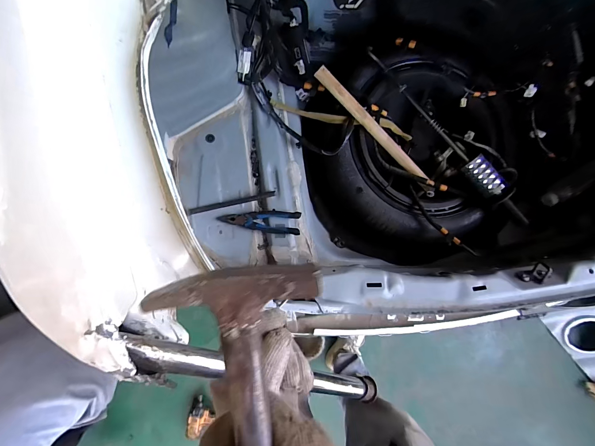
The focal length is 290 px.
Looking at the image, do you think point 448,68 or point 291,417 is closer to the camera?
point 291,417

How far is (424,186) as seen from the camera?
809 mm

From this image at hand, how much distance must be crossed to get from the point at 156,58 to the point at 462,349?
1.488 meters

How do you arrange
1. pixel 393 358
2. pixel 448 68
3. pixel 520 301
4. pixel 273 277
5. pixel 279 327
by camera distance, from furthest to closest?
pixel 393 358 → pixel 448 68 → pixel 520 301 → pixel 279 327 → pixel 273 277

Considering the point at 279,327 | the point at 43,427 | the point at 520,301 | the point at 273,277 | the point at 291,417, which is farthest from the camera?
the point at 43,427

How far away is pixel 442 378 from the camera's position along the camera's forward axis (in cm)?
125.5

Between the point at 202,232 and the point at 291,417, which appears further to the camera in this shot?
the point at 202,232

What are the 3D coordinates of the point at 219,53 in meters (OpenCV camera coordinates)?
(-0.157, -0.342, 0.580)

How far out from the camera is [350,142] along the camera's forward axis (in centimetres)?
75.1

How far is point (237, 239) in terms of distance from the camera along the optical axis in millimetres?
715

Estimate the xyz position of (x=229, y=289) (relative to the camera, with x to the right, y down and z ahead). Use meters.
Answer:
(-0.036, 0.035, 0.151)

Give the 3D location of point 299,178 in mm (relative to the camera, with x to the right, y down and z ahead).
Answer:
(4, -117, 754)

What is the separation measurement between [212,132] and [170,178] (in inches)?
22.75

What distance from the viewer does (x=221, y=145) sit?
2.399 feet

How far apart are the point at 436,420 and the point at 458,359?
0.274 meters

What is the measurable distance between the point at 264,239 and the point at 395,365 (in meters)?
0.931

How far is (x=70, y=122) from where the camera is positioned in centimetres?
19.0

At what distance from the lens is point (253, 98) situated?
2.441 feet

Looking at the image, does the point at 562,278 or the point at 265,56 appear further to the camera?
the point at 265,56

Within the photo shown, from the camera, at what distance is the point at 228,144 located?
73.4 centimetres

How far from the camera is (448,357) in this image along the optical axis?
1258 mm

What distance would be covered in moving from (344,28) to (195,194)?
754 millimetres

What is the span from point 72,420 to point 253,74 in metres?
0.961
